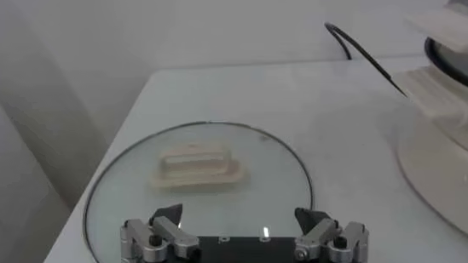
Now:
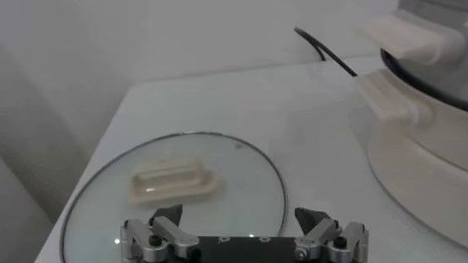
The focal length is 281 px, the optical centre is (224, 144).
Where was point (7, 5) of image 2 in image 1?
out of view
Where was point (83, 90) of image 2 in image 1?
[107, 74]
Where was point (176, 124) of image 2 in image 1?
[200, 113]
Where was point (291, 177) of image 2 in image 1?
[317, 173]
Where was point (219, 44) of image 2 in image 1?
[247, 36]
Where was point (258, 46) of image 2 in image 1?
[287, 40]
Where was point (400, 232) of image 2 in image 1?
[432, 237]
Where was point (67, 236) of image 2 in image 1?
[90, 214]
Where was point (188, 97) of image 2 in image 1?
[213, 87]
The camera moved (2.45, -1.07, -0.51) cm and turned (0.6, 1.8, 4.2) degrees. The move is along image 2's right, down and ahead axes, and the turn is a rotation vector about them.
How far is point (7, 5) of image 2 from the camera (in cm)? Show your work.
Same point in image 1: out of view, so can't triangulate
Depth by eye ≈ 55.1 cm
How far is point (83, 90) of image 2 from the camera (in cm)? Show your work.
Same point in image 1: (107, 74)
Lens distortion: small
Without the rotation = (107, 74) rotated by (-0.6, -1.8, -4.2) degrees = (92, 85)
Disparity in x = 92 - 83 = 9 px, too small to triangulate
Depth by eye ≈ 67.1 cm
